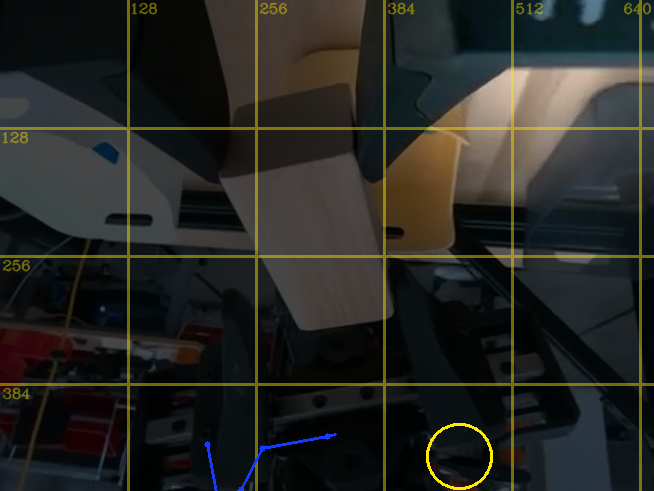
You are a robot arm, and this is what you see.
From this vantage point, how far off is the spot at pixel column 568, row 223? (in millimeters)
approx. 469 mm
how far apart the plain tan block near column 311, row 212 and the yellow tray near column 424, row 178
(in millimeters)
approx. 365 mm
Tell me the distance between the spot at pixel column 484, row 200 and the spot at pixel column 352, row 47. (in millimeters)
approx. 255 mm
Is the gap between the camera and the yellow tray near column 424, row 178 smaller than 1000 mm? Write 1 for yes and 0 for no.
1
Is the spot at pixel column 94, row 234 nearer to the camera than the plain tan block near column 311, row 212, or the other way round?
the plain tan block near column 311, row 212
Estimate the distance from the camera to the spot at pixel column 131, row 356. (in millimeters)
approx. 2500 mm
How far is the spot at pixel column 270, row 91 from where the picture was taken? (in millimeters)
approx. 375 mm
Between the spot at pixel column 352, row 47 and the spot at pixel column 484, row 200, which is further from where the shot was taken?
the spot at pixel column 484, row 200
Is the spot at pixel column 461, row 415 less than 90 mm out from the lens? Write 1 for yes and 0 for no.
0
